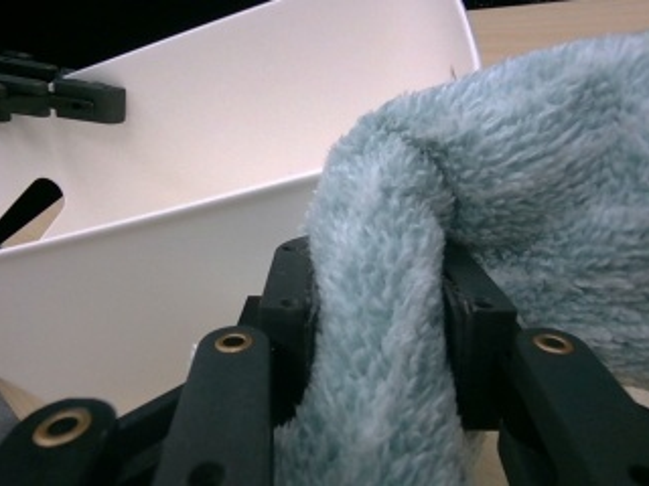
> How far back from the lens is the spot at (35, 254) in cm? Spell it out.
sixteen centimetres
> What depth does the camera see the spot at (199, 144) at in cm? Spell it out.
thirty-one centimetres
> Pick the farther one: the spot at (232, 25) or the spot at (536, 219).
the spot at (232, 25)
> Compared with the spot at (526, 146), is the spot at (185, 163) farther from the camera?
yes
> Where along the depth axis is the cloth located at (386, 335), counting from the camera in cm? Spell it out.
seven centimetres
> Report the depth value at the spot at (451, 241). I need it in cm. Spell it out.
nine centimetres
